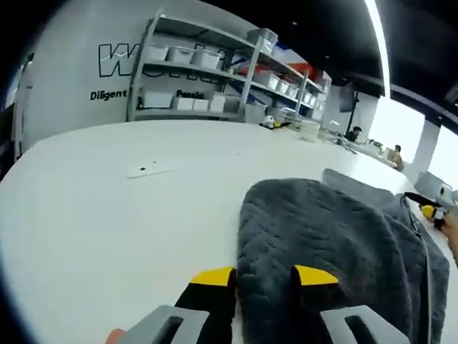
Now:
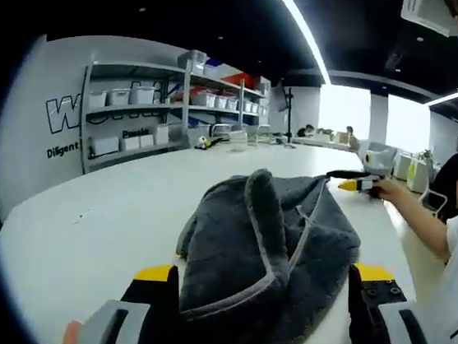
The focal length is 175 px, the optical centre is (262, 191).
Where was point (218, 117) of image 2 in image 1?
[275, 100]
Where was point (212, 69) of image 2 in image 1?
[280, 52]
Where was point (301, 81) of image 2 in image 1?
[361, 87]
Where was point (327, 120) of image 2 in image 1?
[378, 133]
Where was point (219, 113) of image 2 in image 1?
[277, 97]
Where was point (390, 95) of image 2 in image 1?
[442, 127]
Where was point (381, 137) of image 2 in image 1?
[424, 166]
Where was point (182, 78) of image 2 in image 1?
[249, 53]
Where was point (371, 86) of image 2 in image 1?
[427, 112]
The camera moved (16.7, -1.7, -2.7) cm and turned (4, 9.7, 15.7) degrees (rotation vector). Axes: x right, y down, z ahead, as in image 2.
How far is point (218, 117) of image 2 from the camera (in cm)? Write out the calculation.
In image 1: (275, 100)
Lens distortion: too large to triangulate
Estimated depth ≈ 361.2 cm
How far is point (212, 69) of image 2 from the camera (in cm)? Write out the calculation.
In image 1: (280, 52)
Lens distortion: too large to triangulate
Estimated depth ≈ 242.0 cm
